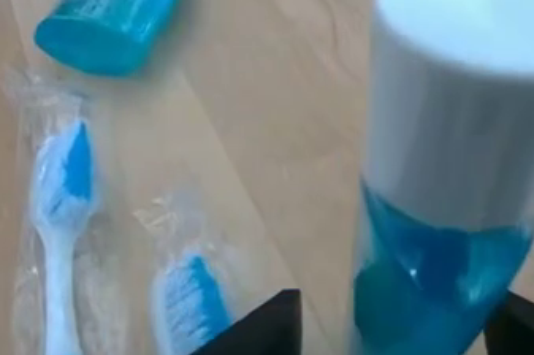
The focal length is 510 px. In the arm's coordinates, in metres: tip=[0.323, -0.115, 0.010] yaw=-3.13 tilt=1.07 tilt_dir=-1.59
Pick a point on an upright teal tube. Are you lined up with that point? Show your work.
Upright teal tube: pixel (444, 282)
Going straight down, the gripper lands at: (393, 307)
Offset right in the image ≈ -0.001 m
Offset up in the image ≈ -0.023 m, after correcting for the viewing angle (in raw pixels, the point is above the landing spot)
Image right, in the arm's axes = (cos(yaw), sin(yaw)) = (cos(-3.13), sin(-3.13)) = (-1.000, -0.012)
Image up, in the arm's axes = (-sin(yaw), cos(yaw)) = (0.012, -1.000)
Move = offset right * image right + offset up * image up = -0.001 * (-1.000, -0.012) + (-0.023) * (0.012, -1.000) = (0.001, 0.023) m
Goal = tip + move = (0.323, -0.115) + (0.001, 0.023) = (0.324, -0.092) m
Distance to move = sqrt(0.001^2 + 0.023^2) = 0.023 m
Lined up (within 0.02 m)? 0.023 >= 0.02, so no
